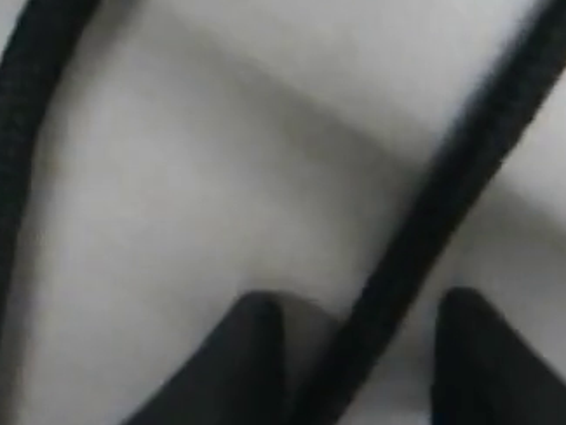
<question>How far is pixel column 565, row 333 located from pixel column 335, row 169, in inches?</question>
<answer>1.6 in.</answer>
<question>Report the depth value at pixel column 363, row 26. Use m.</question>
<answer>0.112 m.</answer>
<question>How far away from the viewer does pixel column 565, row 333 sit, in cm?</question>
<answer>12.4 cm.</answer>
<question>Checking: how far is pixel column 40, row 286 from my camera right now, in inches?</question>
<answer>5.0 in.</answer>
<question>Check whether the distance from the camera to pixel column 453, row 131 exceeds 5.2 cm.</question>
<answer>Yes.</answer>
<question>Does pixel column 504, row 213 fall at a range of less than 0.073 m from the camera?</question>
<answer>No.</answer>
